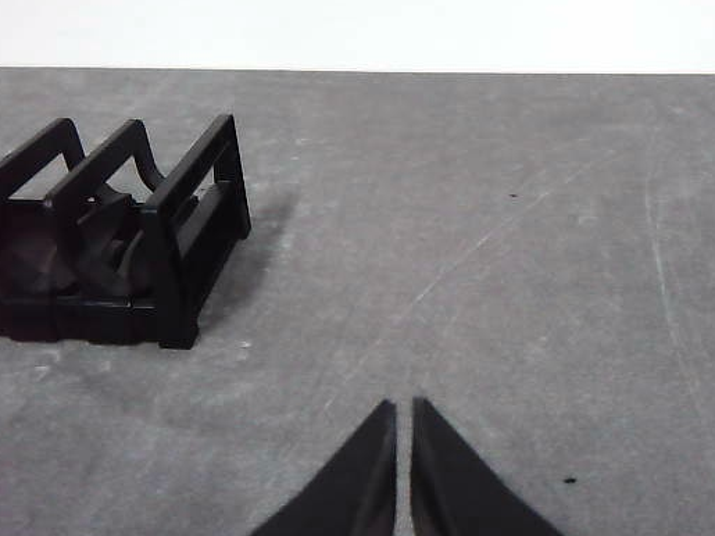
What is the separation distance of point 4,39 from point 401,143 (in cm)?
48.8

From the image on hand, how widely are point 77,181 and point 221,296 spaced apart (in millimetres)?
92

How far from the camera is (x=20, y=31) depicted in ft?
2.340

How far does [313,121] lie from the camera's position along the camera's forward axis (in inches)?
22.52

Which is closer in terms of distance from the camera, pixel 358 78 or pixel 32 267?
pixel 32 267

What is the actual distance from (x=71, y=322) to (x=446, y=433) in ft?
0.878

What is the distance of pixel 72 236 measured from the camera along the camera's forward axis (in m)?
0.305

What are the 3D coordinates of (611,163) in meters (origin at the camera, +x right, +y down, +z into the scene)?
(0.201, -0.083, 0.486)

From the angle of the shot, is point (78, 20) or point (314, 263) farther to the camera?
point (78, 20)

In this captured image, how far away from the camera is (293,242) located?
0.400 metres

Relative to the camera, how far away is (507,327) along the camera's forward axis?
32.2cm

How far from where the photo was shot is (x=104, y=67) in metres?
0.717

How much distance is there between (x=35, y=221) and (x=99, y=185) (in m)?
0.065

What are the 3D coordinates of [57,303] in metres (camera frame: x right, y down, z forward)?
(-0.145, 0.017, 0.316)

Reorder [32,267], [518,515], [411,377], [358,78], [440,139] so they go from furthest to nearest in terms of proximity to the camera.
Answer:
[358,78], [440,139], [32,267], [411,377], [518,515]

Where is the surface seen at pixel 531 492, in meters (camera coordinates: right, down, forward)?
(0.067, 0.087, 0.239)

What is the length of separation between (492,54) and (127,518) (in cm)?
59.3

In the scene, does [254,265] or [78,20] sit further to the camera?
[78,20]

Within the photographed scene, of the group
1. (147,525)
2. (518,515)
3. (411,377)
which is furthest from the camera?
(411,377)

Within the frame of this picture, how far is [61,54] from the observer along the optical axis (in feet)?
2.374

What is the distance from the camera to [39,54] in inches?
28.59

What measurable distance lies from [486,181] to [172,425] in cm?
29.1

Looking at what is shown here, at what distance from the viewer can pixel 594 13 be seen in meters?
0.643
